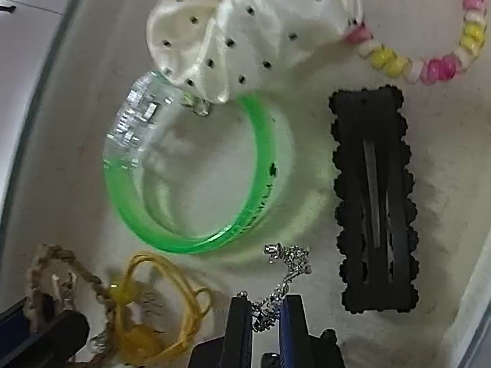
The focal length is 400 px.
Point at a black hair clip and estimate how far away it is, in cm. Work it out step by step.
Position in the image: (373, 209)
Endpoints: (338, 202), (410, 198)
Apparent span = √((410 - 338)² + (202 - 198)²) = 72 px
Physical span ≈ 2.6 cm
Distance = focal length · physical span / apparent span = 400 · 2.6 / 72 = 14.4 cm
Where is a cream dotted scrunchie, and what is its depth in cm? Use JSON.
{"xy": [260, 8], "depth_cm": 10.8}
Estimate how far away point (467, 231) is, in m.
0.132
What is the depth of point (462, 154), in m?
0.133
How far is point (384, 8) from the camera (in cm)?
14.1
